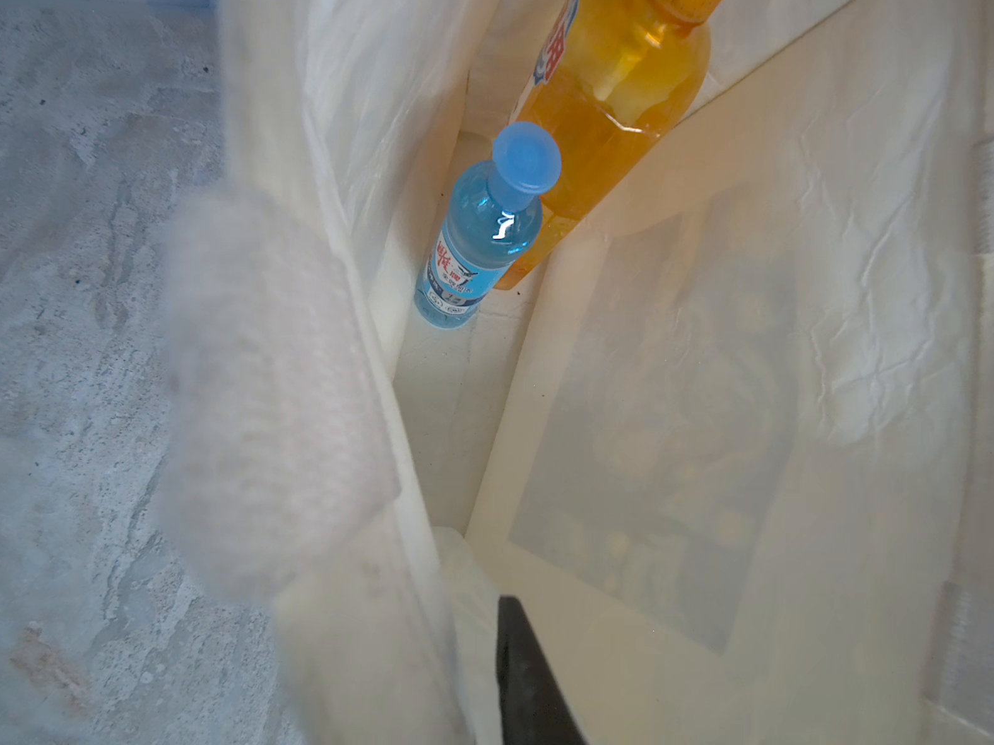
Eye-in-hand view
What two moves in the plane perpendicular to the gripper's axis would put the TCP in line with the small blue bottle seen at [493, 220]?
Go 0.9 centimeters right and 5.7 centimeters up.
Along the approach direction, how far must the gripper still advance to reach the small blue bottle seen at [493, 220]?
Still 15.4 centimeters.
